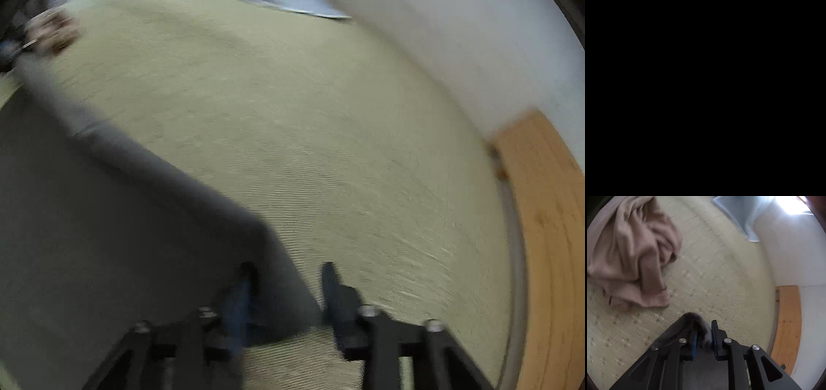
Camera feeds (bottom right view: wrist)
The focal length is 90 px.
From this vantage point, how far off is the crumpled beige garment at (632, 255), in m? 0.07
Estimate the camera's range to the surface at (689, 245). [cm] 20
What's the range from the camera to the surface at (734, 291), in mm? 306
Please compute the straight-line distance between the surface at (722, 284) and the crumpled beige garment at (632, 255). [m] 0.24
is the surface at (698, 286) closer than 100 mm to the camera nope
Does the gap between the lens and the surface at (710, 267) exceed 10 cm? yep
